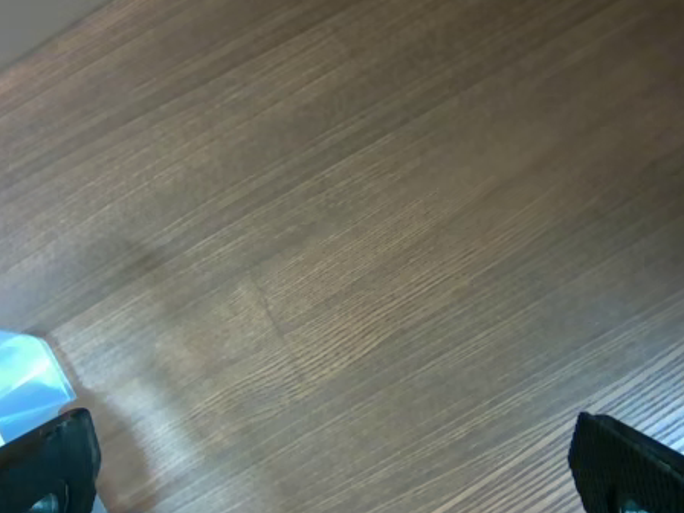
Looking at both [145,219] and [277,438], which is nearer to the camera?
[277,438]

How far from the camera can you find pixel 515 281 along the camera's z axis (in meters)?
0.377

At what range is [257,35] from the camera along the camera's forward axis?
0.433 metres

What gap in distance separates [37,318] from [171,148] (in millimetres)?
178

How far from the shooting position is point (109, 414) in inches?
15.26

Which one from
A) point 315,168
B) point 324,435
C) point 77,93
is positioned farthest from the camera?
point 77,93

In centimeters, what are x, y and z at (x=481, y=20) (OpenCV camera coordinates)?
(11.9, -20.1, 41.7)

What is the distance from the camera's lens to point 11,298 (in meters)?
0.411

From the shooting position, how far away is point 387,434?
0.367 metres

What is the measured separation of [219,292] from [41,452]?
0.324m

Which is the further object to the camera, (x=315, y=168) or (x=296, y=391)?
(x=315, y=168)

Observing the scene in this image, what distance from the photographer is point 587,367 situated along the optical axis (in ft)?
1.186

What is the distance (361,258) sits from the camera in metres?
0.391

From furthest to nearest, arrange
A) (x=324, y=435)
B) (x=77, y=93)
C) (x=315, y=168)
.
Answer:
(x=77, y=93), (x=315, y=168), (x=324, y=435)

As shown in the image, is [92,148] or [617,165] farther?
[92,148]

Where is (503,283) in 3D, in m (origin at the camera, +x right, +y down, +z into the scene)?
(0.123, 0.020, 0.378)

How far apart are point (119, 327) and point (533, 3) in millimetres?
437

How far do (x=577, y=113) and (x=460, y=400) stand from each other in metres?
0.247

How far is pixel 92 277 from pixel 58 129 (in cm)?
13.9

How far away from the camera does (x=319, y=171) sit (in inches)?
16.01

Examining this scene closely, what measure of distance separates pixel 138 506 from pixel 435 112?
15.20 inches

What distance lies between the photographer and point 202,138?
421mm

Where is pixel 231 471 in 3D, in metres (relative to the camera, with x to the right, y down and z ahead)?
(-0.083, 0.161, 0.372)
